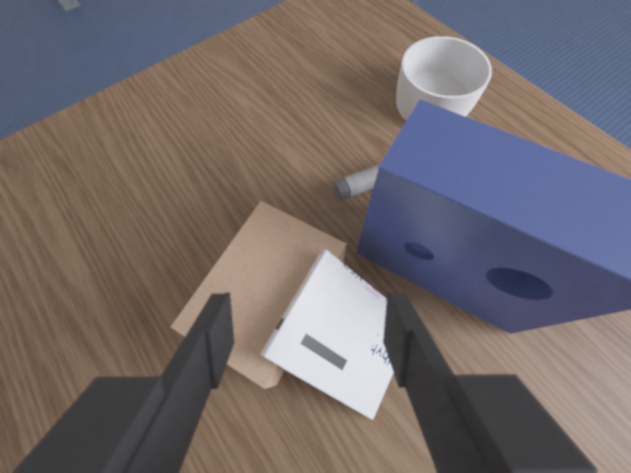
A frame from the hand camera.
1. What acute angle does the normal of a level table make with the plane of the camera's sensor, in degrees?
67
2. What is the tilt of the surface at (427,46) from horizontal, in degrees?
89
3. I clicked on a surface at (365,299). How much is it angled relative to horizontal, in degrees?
37
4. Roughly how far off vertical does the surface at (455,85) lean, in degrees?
88
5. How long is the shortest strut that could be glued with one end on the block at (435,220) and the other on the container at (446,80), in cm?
8.9
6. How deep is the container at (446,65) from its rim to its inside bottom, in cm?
3.2
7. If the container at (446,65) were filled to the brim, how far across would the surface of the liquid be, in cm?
7.0
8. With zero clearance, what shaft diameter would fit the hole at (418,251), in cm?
1.8
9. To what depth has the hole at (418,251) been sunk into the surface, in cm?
0.5
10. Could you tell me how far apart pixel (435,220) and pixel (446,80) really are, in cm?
21.9
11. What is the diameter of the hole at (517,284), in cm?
3.0
